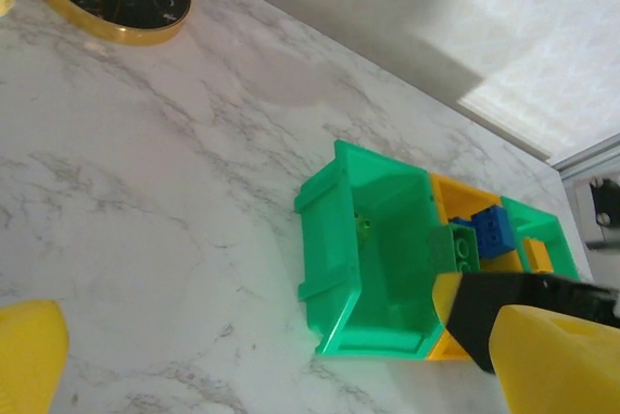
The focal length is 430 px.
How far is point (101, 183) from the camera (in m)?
0.339
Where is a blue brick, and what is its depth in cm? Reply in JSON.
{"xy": [491, 223], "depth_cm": 43.6}
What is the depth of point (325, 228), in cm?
37.7
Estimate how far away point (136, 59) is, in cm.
40.9
